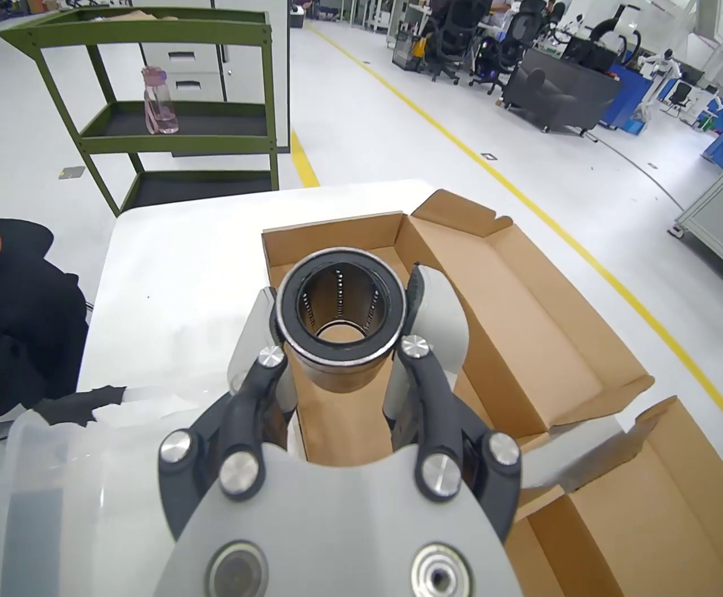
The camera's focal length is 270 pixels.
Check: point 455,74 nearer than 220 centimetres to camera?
No
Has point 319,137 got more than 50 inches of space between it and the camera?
Yes
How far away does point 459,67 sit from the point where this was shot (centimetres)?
Estimated at 313.2 centimetres.
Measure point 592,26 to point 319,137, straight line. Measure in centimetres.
Roughly 250.8 centimetres in a straight line.
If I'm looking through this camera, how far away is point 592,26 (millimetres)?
1918 millimetres.
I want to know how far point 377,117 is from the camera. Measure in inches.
84.3 inches.
